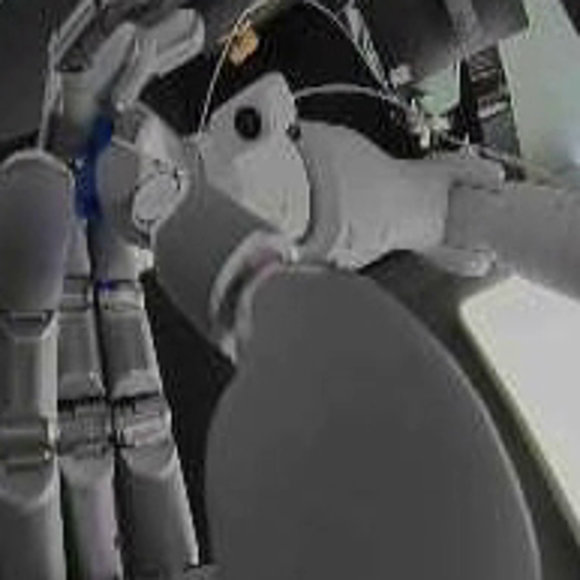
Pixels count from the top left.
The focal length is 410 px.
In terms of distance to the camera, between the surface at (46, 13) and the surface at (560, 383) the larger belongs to the surface at (560, 383).
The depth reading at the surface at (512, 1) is 1.03 m.
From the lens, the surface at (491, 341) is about 2.07 m away.
